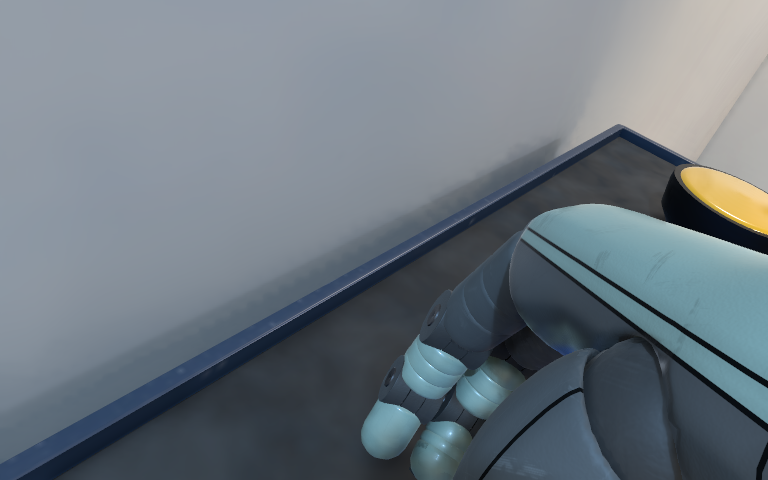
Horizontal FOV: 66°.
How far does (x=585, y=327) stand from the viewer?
10.7 cm

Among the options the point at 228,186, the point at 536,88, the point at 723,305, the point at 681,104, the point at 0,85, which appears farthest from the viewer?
the point at 681,104

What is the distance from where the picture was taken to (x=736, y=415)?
6.8 cm

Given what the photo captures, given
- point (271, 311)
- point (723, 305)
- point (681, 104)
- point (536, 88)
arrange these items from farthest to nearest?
point (681, 104)
point (536, 88)
point (271, 311)
point (723, 305)

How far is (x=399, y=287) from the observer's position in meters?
0.32

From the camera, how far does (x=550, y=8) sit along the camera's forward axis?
0.42 metres

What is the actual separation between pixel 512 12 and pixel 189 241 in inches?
10.01

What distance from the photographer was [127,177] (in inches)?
8.36

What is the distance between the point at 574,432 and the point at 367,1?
22.4 centimetres

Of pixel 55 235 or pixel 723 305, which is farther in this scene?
pixel 55 235

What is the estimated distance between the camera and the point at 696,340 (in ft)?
0.26

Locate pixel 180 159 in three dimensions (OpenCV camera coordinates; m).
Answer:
(-0.079, -0.031, 0.227)

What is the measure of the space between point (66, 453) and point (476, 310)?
143mm

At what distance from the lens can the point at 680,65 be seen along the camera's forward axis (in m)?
0.97

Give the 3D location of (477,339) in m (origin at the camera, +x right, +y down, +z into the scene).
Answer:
(0.029, 0.030, 0.179)

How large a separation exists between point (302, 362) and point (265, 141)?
0.10 metres

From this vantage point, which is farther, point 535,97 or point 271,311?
point 535,97

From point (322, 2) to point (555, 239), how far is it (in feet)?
0.52

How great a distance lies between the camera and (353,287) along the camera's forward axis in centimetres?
30.3

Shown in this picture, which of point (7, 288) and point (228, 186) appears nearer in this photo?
point (7, 288)

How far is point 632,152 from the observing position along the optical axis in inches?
23.71

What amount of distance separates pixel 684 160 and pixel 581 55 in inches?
6.52

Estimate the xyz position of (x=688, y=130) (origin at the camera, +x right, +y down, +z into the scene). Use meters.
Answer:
(0.863, -0.310, 1.667)
